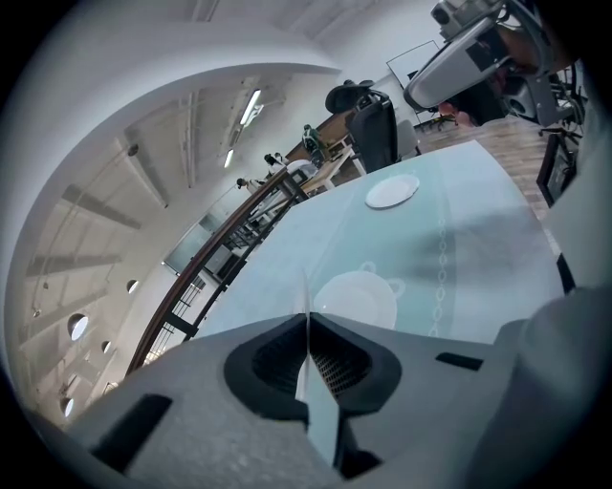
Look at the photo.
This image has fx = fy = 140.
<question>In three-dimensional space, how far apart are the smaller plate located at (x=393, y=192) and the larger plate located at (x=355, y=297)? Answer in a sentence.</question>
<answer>I'd say 12.0 in.</answer>
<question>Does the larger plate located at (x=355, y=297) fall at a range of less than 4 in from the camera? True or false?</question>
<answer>False.</answer>
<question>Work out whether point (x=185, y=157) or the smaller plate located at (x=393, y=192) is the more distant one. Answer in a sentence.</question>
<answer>Point (x=185, y=157) is more distant.</answer>
